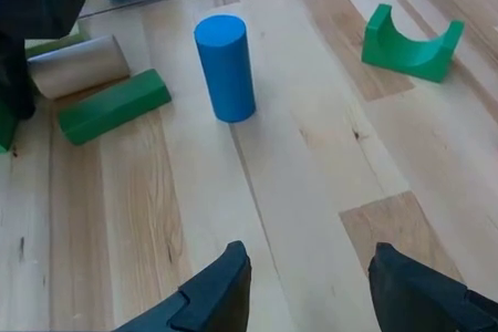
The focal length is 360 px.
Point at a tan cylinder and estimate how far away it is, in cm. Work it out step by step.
Location: (79, 65)
Opposite edges: (34, 80), (123, 53)
Apparent size = sqrt((123 - 34)^2 + (80 - 53)^2) = 93 px
Real size ≈ 6.5 cm
Distance = focal length * real size / apparent size = 360 * 6.5 / 93 = 25.2 cm
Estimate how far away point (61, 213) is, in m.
0.22
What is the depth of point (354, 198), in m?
0.21
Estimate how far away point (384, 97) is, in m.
0.25
